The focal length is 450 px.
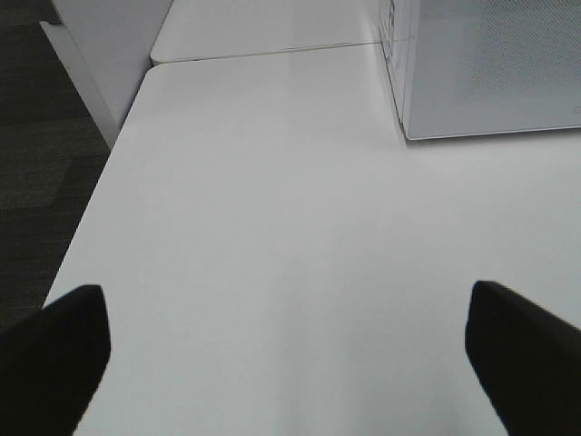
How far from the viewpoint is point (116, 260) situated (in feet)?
1.493

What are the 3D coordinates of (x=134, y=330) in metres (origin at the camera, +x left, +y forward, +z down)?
(0.136, 0.398, 0.116)

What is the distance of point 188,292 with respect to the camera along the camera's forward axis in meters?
0.419

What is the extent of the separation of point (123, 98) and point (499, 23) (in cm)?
48.2

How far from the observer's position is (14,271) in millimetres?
1323

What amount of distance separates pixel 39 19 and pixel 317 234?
1.296 feet

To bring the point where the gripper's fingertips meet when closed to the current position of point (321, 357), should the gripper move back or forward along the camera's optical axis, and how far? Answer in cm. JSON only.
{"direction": "forward", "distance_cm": 24.1}

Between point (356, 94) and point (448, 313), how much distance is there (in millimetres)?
329

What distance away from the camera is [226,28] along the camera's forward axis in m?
0.774

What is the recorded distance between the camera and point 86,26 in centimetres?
55.3

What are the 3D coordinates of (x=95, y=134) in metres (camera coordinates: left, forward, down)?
(0.774, 1.809, -0.256)

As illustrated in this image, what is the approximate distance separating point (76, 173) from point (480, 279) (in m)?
1.512

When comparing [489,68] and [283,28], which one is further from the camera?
[283,28]

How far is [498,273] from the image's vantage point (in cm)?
39.6

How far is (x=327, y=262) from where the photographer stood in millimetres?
424

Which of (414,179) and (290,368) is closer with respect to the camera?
(290,368)

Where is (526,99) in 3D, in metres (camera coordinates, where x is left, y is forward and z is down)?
(-0.242, 0.461, -0.101)

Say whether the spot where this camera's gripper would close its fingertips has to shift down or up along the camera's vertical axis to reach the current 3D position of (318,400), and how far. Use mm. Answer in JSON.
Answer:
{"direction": "down", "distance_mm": 120}

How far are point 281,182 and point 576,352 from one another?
16.93 inches

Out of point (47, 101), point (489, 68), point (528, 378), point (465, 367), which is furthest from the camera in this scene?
point (47, 101)

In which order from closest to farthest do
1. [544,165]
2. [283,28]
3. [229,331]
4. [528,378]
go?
[528,378]
[229,331]
[544,165]
[283,28]

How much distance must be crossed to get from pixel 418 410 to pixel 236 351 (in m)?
0.147

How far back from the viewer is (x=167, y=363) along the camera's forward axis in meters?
0.373

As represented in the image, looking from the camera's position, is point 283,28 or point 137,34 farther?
point 283,28

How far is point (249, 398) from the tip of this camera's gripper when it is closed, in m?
0.257

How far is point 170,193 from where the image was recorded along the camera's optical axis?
51.4 cm

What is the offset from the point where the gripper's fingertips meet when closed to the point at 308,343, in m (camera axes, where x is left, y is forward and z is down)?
(-0.016, 0.250, 0.088)
